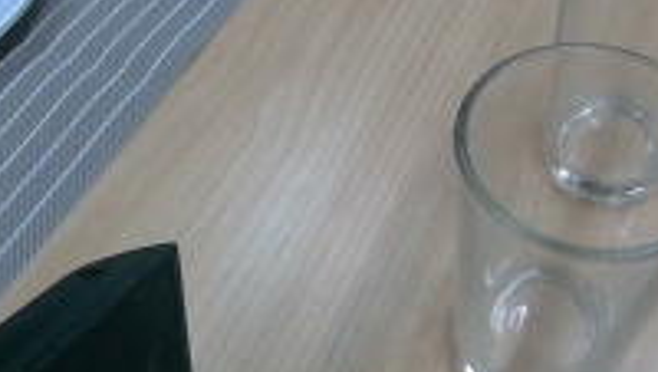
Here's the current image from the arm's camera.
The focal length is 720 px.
Query: whether the point at 508,235 is farther from the viewer than the point at 511,97
Result: no
Query: whether the point at 646,67 is farther from the viewer than the point at 218,106
Result: no
Query: What depth does the camera see the point at 18,225 at? Give it in inches.
Result: Its depth is about 11.7 inches.
Query: How much distance separates the camera from the point at 314,192? Give it in inches.
Result: I'd say 11.5 inches.
Query: Give an estimate of the distance between the point at 218,106 and the point at 314,192. Give it in inches.
Result: About 2.5 inches apart.
